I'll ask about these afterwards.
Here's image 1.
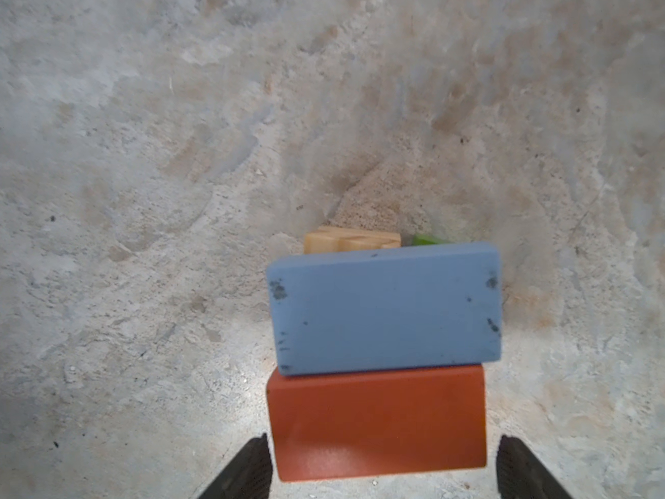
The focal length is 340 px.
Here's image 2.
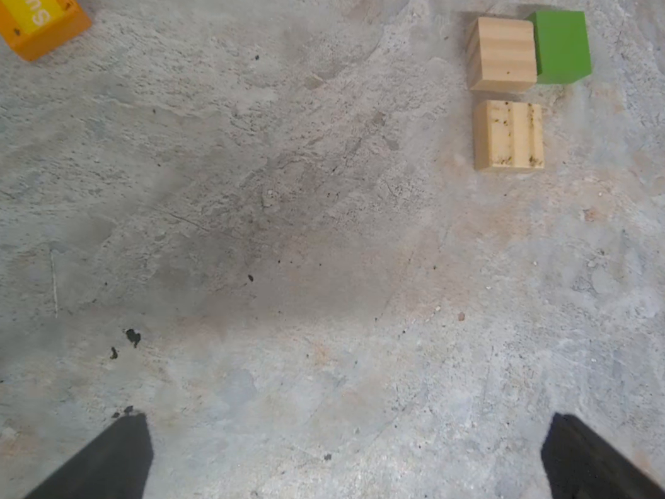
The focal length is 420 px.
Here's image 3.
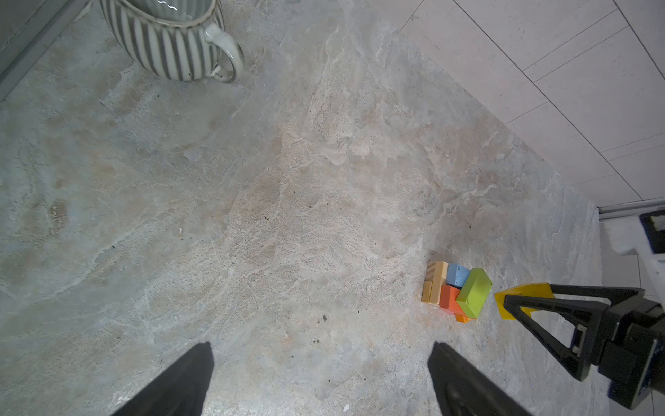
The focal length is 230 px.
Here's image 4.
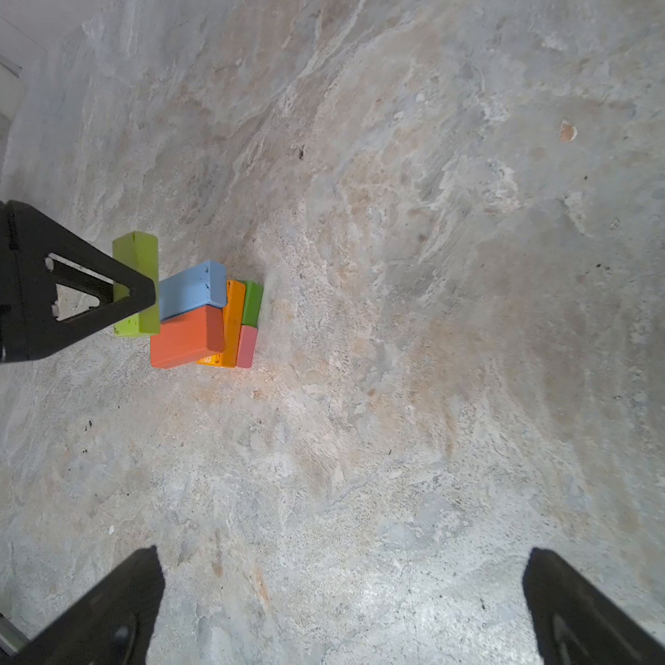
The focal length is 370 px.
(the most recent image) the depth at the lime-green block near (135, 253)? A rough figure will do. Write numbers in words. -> Two hundred thirty-eight millimetres.
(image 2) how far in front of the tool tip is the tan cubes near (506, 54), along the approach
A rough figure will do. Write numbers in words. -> One hundred forty-nine millimetres.
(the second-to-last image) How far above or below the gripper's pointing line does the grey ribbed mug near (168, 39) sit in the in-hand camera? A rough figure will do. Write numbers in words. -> Up by one hundred thirty millimetres.
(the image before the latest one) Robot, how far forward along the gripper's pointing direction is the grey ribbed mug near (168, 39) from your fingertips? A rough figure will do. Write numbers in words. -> One hundred eighty-eight millimetres.
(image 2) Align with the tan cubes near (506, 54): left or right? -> Right.
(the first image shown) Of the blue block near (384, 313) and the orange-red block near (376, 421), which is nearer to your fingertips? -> The orange-red block.
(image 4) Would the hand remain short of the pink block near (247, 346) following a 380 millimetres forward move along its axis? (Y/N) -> N.
